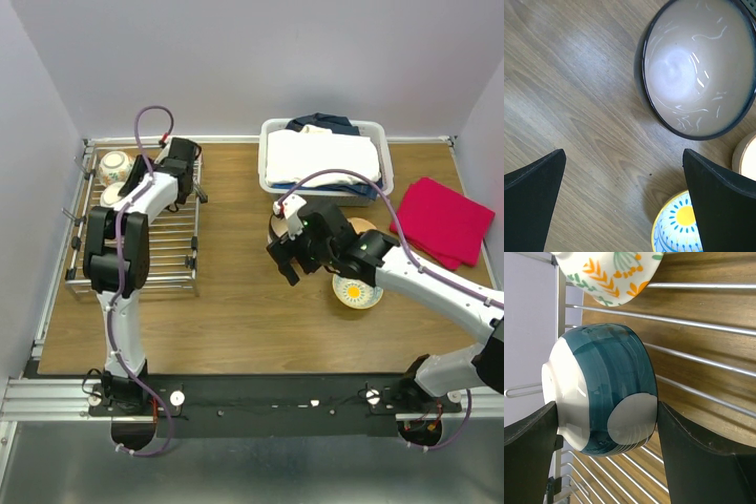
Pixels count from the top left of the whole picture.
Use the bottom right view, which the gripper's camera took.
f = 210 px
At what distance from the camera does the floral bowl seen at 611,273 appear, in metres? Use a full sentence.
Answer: The distance between the lens and the floral bowl seen at 611,273 is 0.153 m.
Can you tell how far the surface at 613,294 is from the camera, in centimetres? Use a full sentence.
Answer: The surface at 613,294 lies at roughly 17.4 cm from the camera.
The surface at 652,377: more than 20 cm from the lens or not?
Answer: No.
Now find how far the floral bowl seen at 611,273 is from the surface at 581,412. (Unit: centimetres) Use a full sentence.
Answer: The real-world distance between the surface at 581,412 and the floral bowl seen at 611,273 is approximately 10.4 cm.
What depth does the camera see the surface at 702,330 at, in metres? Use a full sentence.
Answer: Seen from the camera, the surface at 702,330 lies at a depth of 0.186 m.
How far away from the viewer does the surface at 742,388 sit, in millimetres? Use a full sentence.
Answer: From where the picture was taken, the surface at 742,388 is about 169 mm away.
